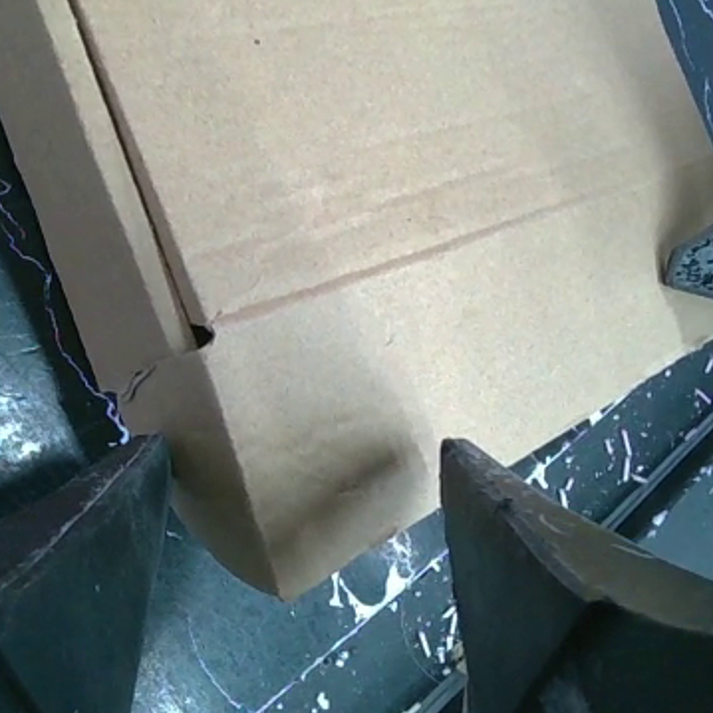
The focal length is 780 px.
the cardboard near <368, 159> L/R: right
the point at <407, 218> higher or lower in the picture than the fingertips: higher
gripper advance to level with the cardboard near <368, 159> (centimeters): 5
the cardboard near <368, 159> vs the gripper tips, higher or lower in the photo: higher
